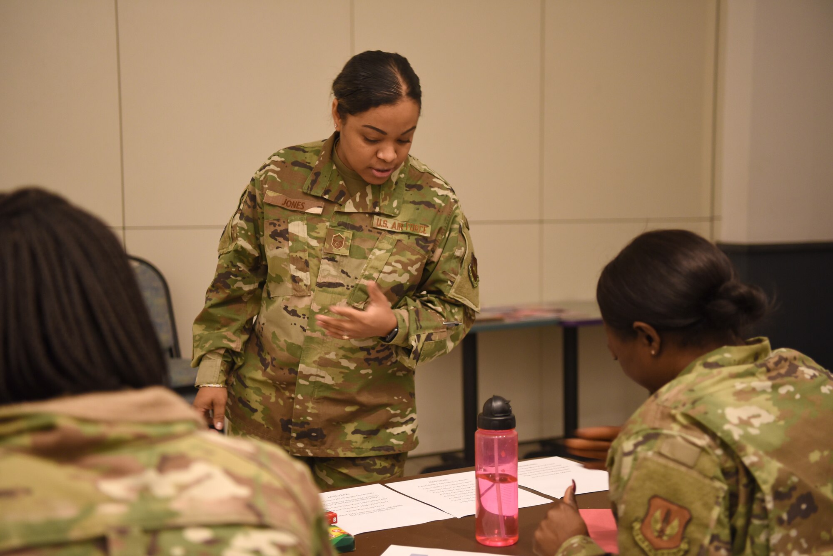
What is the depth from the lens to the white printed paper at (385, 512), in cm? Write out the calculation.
Edge pixels: (320, 493), (451, 517)
Real size across the view ≈ 25.7 cm
Size in the image = √((451 − 320)² + (517 − 493)²) = 133 px
Focal length ≈ 770 px
Depth = focal length × real size / size in the image = 770 × 25.7 / 133 = 148.8 cm
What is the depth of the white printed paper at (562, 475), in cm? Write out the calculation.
Edge pixels: (518, 477), (607, 477)
Real size across the view ≈ 20.1 cm
Size in the image = 607 − 518 = 89 px
Depth = focal length × real size / size in the image = 770 × 20.1 / 89 = 173.9 cm
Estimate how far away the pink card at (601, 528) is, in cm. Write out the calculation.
Edge pixels: (594, 509), (615, 554)
Real size across the view ≈ 9.0 cm
Size in the image = √((615 − 594)² + (554 − 509)²) = 50 px
Depth = focal length × real size / size in the image = 770 × 9.0 / 50 = 138.6 cm
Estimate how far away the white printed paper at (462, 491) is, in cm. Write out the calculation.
Edge pixels: (386, 484), (551, 501)
Real size across the view ≈ 34.4 cm
Size in the image = √((551 − 386)² + (501 − 484)²) = 166 px
Depth = focal length × real size / size in the image = 770 × 34.4 / 166 = 159.6 cm
